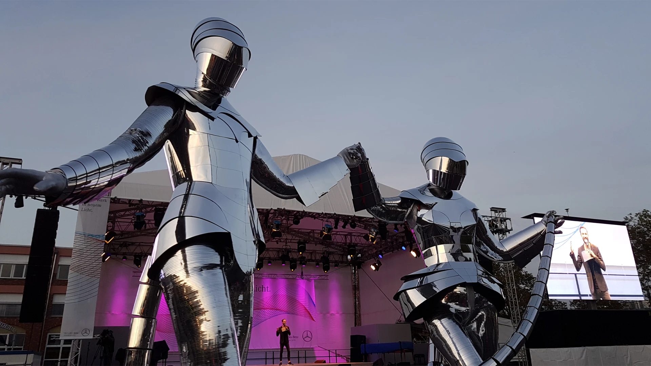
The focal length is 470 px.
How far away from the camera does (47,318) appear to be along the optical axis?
29.8 metres

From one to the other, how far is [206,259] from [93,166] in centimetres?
63

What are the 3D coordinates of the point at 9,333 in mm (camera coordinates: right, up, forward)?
(-18476, -8816, 27297)

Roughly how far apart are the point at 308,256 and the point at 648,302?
1764cm

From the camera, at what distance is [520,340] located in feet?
11.0

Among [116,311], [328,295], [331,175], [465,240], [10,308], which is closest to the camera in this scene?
[331,175]

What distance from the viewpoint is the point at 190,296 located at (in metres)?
2.04

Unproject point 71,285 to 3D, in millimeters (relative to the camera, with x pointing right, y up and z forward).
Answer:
(-6539, -2631, 12008)

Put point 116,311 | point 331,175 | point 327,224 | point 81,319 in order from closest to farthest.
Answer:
point 331,175, point 81,319, point 327,224, point 116,311

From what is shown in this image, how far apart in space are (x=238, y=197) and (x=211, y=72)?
0.78 metres

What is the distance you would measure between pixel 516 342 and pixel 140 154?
9.26ft

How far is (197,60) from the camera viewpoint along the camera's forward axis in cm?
270

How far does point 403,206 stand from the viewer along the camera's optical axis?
4.21 metres

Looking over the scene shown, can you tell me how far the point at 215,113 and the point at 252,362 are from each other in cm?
2048

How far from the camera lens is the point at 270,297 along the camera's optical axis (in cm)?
2353

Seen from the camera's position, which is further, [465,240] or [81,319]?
[81,319]

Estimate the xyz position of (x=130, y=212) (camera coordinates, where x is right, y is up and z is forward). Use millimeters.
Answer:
(-7971, -1226, 19062)

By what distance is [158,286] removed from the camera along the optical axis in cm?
261

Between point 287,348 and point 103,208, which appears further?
point 287,348

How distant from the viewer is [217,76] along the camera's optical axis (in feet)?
8.75

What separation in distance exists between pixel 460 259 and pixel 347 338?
2203cm

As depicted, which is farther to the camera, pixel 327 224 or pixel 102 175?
pixel 327 224

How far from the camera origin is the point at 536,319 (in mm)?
3635
